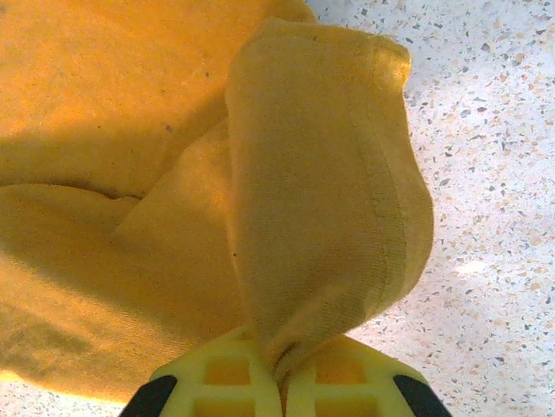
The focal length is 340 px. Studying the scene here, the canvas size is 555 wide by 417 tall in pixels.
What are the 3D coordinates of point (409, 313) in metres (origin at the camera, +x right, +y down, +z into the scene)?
(0.069, 0.053, 0.178)

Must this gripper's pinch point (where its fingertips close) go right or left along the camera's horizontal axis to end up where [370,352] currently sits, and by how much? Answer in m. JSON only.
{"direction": "right", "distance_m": 0.018}

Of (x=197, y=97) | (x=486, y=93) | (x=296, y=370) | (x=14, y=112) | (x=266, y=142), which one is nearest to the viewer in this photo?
(x=296, y=370)

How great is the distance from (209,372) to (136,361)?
97 mm

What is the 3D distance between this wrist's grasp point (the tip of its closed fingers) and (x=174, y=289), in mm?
81

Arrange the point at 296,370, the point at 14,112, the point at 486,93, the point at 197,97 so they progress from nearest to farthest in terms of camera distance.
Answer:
the point at 296,370 → the point at 486,93 → the point at 197,97 → the point at 14,112

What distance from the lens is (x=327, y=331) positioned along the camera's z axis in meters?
0.074

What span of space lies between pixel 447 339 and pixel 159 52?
0.676ft

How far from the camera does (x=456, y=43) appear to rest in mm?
139

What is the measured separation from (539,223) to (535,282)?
30mm

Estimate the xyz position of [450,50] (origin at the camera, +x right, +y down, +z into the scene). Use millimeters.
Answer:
(72, -67, 140)

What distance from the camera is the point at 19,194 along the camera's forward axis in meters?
0.173

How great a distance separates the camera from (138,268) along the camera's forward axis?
0.164m

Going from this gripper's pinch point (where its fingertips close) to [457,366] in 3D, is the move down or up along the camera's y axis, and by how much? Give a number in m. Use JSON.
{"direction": "down", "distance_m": 0.049}

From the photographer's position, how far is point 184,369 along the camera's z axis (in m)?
0.065

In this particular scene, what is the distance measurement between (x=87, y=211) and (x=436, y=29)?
18.7cm

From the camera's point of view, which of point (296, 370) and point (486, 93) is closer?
point (296, 370)

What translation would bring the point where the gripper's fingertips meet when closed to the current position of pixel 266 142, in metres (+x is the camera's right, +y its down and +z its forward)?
(-0.005, -0.054, 0.001)

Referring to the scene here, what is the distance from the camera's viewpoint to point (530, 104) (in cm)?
14.1

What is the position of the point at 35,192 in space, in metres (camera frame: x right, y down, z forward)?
(-0.127, -0.010, 0.175)

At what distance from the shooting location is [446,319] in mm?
176

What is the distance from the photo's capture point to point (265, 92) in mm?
98

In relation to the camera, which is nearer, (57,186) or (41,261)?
(41,261)

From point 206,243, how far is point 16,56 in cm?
14.0

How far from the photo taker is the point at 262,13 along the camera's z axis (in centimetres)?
14.5

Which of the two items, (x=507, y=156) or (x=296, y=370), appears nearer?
(x=296, y=370)

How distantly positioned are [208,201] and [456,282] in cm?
12.9
